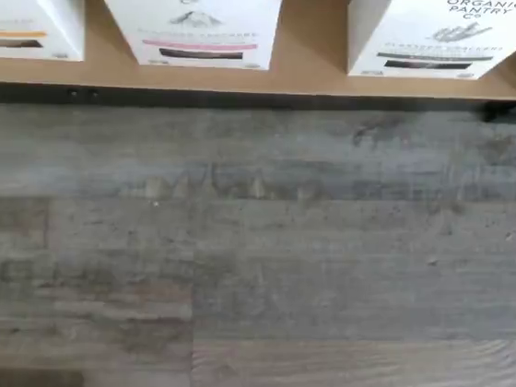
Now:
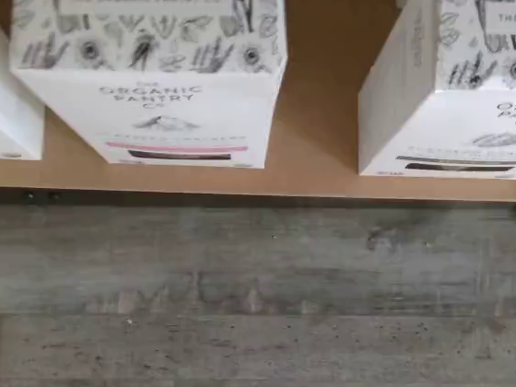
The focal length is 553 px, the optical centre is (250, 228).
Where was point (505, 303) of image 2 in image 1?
[466, 190]
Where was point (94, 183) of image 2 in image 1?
[127, 82]
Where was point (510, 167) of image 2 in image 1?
[468, 64]
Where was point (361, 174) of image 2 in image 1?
[349, 74]
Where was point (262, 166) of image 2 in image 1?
[267, 67]
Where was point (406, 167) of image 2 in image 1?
[385, 65]
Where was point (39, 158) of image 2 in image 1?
[81, 58]
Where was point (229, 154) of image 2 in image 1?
[242, 52]
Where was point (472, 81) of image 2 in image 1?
out of view
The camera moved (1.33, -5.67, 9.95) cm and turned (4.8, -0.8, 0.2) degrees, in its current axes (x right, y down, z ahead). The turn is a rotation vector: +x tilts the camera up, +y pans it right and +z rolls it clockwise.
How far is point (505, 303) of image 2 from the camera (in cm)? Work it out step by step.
In image 1: (466, 190)
Lens distortion: small
Without the rotation = (466, 190) rotated by (-4.8, 0.8, -0.2) degrees = (474, 236)
Parallax in y = 236 − 303 = -67 px
Pixels from centre = 236 − 228 = 8 px
Depth = (focal length × move down − pixels from centre × move ahead) ÷ parallax = (553 × (-5.67) − 8 × 9.95) ÷ (-67) = (-3135.51 − 79.6) ÷ (-67) = -3215.11 ÷ (-67) = 48.0 cm
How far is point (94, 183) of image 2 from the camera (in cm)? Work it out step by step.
In image 1: (127, 82)
Lens distortion: small
Without the rotation = (127, 82) rotated by (-4.8, 0.8, -0.2) degrees = (137, 131)
Parallax in y = 131 − 183 = -52 px
Pixels from centre = 131 − 228 = -97 px
Depth = (focal length × move down − pixels from centre × move ahead) ÷ parallax = (553 × (-5.67) − (-97) × 9.95) ÷ (-52) = (-3135.51 − (-965.15)) ÷ (-52) = -2170.36 ÷ (-52) = 41.7 cm
